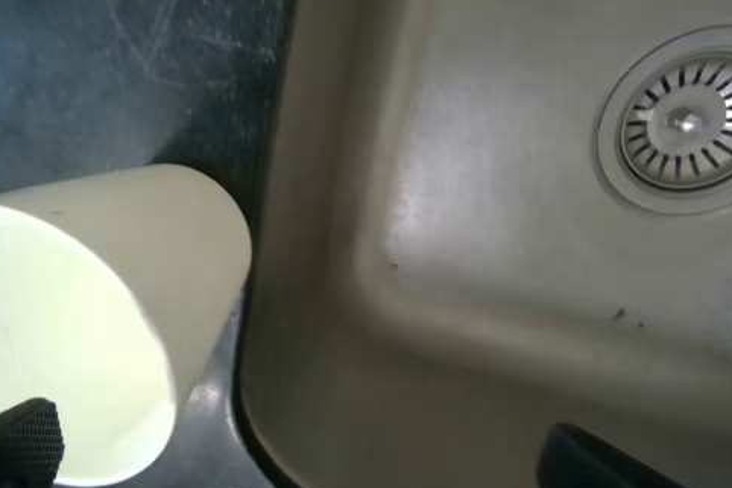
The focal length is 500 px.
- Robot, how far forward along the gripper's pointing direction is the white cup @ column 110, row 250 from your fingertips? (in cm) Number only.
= 1.9
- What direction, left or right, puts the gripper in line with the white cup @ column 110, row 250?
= left
